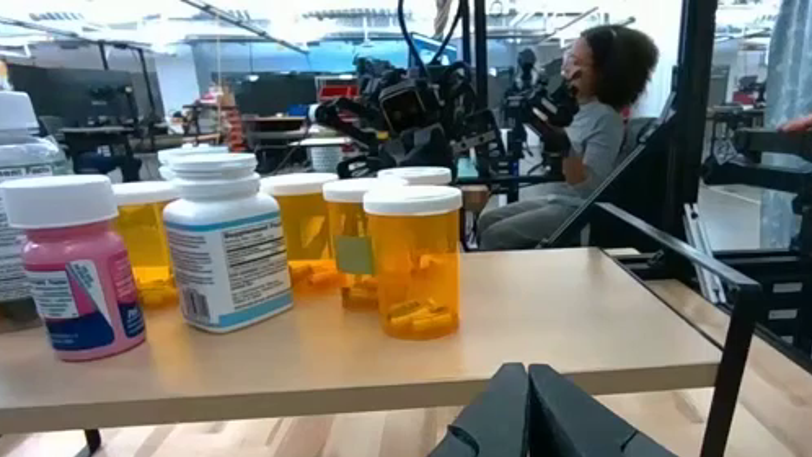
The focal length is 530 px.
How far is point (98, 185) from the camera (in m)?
0.226
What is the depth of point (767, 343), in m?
0.567
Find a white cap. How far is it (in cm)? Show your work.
Location: (52, 201)
Edge pixels: (56, 177), (59, 228)
Size in the image = sqrt((59 - 56)^2 + (228 - 177)^2) = 51 px
True size: about 2.1 cm
Distance = focal length * true size / size in the image = 530 * 2.1 / 51 = 21.8 cm
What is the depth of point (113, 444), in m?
0.413
